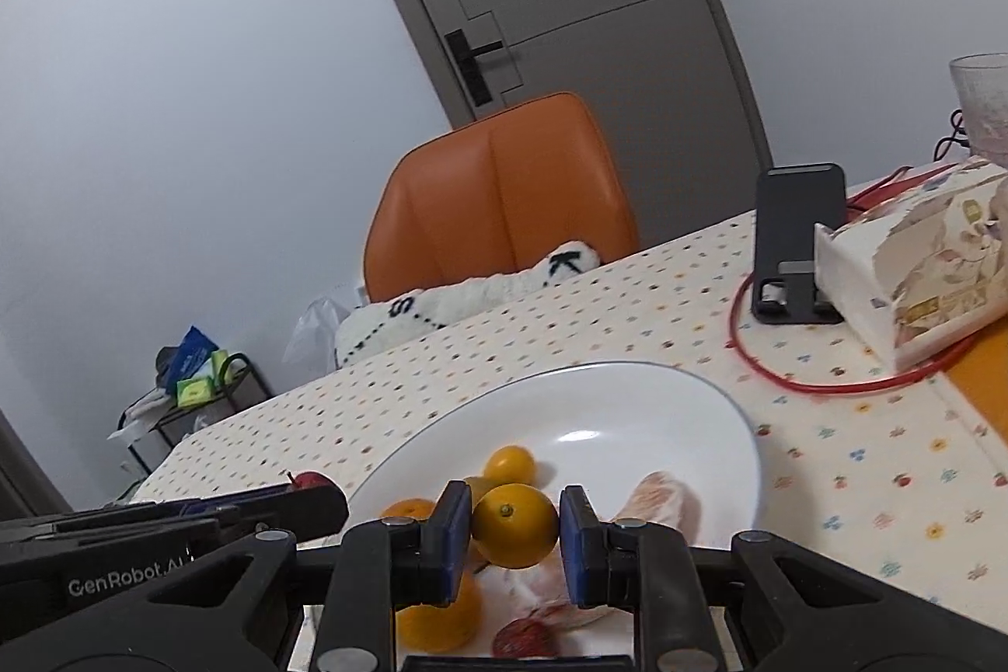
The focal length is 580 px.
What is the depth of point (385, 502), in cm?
29.8
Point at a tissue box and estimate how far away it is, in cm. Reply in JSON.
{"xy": [914, 270], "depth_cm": 22.5}
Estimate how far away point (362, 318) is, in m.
0.91
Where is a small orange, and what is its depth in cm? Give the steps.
Pixel: (512, 519)
Endpoints: (514, 483), (514, 568)
Size in the image = 568 - 483 = 85 px
Actual size: about 2.0 cm
Distance from the camera = focal length * actual size / size in the image = 580 * 2.0 / 85 = 13.6 cm
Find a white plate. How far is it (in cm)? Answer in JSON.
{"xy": [599, 428], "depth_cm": 29.9}
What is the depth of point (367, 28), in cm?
147.5
